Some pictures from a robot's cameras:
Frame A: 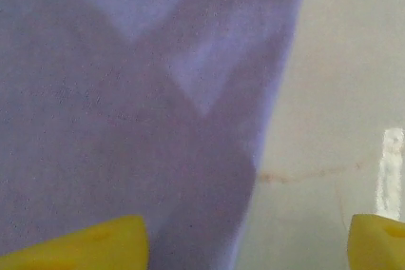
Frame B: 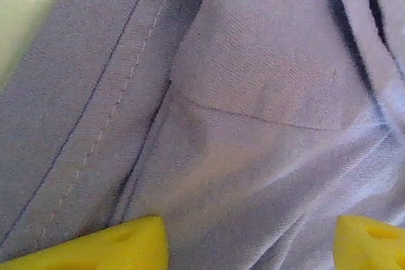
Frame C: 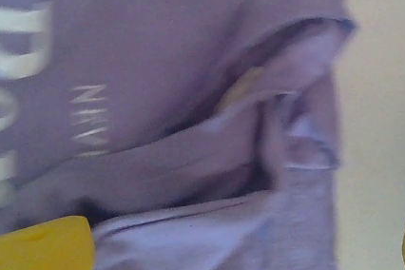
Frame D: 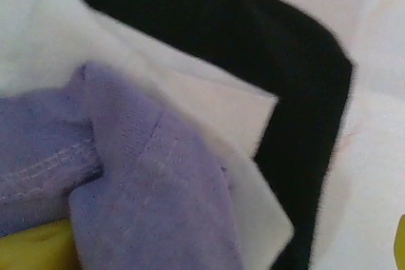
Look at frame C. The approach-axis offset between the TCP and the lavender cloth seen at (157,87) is 111 millimetres.
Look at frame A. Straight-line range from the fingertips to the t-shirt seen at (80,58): 77 millimetres.
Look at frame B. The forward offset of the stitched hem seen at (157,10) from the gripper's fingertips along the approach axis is 18 millimetres.
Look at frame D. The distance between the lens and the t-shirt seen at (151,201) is 70 millimetres.
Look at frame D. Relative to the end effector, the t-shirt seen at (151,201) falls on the left.
